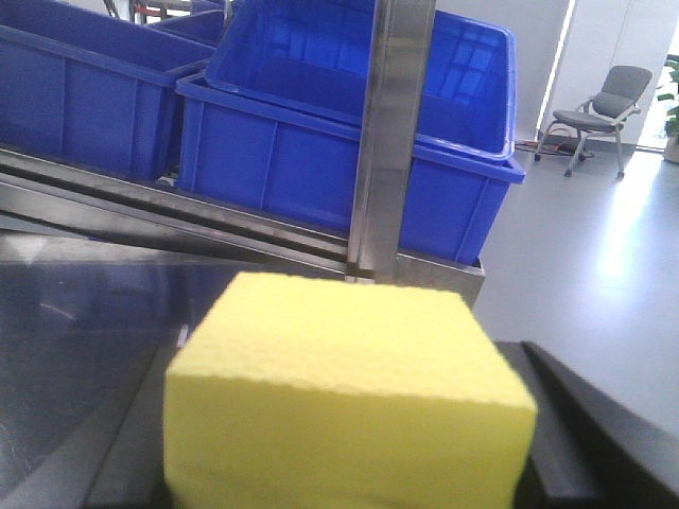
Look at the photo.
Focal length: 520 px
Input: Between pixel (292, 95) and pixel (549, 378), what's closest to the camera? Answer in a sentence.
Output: I'd say pixel (549, 378).
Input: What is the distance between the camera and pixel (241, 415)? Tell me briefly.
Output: Somewhere near 75mm.
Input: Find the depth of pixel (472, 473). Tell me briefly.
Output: Around 79mm.
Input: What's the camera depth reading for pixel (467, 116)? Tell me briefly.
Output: Roughly 972mm from the viewpoint.
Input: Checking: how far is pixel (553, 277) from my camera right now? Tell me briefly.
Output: About 2759mm.
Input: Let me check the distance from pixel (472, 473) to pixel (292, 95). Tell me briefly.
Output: ~952mm
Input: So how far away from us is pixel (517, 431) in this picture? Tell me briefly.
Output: Approximately 76mm.
